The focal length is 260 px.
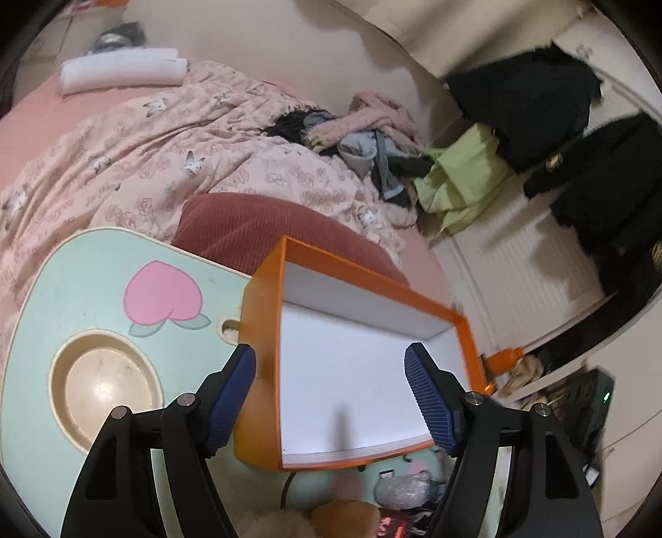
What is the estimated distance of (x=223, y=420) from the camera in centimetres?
6.9

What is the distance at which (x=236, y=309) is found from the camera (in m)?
0.18

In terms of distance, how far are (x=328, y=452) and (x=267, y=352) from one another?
98 millimetres

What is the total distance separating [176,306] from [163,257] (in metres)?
0.04

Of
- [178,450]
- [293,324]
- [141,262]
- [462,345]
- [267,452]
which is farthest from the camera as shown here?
[462,345]

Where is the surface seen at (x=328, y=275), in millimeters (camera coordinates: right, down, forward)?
(-1, -2, 188)

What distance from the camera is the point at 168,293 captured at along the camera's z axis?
0.15 metres

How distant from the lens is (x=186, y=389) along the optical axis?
126 millimetres

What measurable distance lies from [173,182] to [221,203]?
0.520ft

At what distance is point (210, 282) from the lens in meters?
0.18

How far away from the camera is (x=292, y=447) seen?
14.5cm

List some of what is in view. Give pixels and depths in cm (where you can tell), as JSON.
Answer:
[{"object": "pink peach decal", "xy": [163, 291], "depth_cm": 14.7}, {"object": "fluffy tan plush", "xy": [344, 518]}, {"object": "crinkly clear plastic bag", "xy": [404, 489]}, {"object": "orange cardboard box", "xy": [265, 330], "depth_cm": 13.8}]

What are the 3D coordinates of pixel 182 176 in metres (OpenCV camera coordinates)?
(-0.221, -0.153, 0.313)

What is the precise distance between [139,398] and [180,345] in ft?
0.15

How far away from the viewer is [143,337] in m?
0.12

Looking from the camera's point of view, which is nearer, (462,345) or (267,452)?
(267,452)

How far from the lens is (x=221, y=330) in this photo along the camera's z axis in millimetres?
164

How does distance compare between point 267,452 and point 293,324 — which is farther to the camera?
point 293,324
